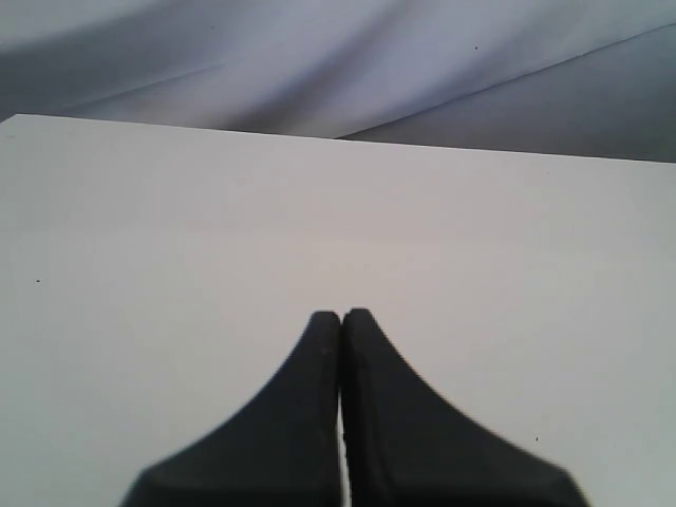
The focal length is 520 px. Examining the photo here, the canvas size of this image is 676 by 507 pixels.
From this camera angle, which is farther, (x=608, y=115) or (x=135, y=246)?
(x=608, y=115)

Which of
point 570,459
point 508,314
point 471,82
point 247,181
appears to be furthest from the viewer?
point 471,82

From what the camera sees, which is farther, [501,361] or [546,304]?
[546,304]

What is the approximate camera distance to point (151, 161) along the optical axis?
626 mm

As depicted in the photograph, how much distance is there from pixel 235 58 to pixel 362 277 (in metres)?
0.599

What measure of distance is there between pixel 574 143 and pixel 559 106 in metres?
0.080

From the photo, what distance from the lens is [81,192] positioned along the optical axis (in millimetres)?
555

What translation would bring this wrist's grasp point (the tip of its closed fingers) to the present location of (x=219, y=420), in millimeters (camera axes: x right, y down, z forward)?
(-74, 86, 203)

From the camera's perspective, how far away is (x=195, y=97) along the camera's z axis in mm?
946

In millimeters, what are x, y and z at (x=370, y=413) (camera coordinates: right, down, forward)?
(5, 26, 74)

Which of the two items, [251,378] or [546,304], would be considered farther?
[546,304]

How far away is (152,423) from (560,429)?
25.1cm

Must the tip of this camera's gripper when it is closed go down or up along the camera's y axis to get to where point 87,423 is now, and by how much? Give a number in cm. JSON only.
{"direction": "down", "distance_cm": 8.5}

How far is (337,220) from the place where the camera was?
0.527 metres

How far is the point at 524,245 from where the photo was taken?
49.9 cm

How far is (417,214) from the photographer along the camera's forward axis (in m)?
0.540

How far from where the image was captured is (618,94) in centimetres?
89.2

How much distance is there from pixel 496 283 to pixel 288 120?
61.0cm

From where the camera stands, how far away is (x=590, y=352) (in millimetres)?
383

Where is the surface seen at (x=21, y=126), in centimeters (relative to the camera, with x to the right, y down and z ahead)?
(-41.8, -13.8, 69.9)

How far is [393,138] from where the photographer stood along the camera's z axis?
3.181 ft

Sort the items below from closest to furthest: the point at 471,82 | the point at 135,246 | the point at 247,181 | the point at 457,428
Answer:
the point at 457,428
the point at 135,246
the point at 247,181
the point at 471,82

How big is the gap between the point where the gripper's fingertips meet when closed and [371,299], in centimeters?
30.7

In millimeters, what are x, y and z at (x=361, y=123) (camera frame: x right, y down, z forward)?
(47, -197, 955)

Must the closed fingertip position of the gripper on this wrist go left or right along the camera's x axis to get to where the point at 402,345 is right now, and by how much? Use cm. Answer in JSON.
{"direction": "right", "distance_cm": 4.7}

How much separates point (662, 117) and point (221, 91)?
2.531ft

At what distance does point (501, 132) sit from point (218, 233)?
635 millimetres
